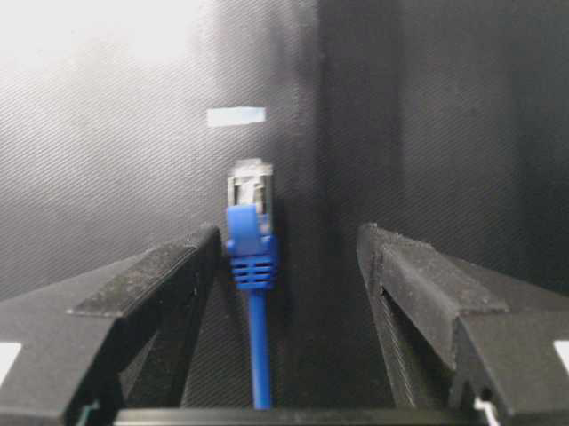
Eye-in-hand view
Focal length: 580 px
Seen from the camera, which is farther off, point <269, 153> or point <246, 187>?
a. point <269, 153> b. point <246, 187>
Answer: a. point <269, 153>
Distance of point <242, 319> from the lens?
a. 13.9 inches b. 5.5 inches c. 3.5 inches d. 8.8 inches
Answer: b. 5.5 inches
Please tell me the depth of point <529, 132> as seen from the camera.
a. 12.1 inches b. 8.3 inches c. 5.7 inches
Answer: c. 5.7 inches
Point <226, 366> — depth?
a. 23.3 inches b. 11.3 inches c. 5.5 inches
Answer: c. 5.5 inches
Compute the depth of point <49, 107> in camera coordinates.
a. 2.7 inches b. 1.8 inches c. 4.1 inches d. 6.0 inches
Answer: d. 6.0 inches
